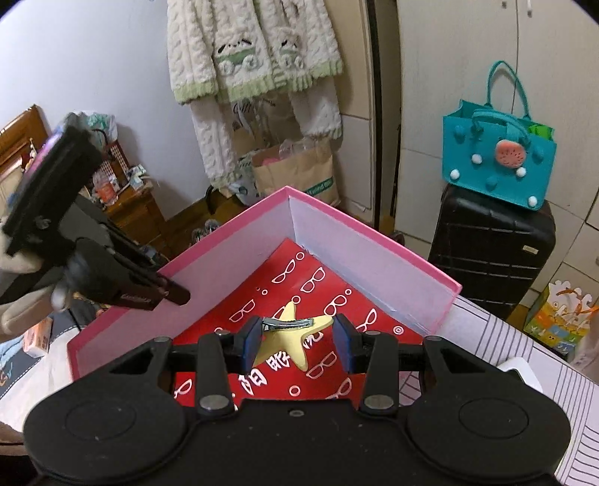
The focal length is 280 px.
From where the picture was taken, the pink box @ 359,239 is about 0.245 m away.
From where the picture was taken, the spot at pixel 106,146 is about 0.906 m away.
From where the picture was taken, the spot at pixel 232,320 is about 0.294 m away.
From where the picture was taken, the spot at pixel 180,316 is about 0.275 m away.
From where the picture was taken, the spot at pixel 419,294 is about 0.223 m away.
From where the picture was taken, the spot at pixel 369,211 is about 1.280 m away.
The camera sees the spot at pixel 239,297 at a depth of 0.309 m.
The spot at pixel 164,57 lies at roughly 0.926 m from the camera.
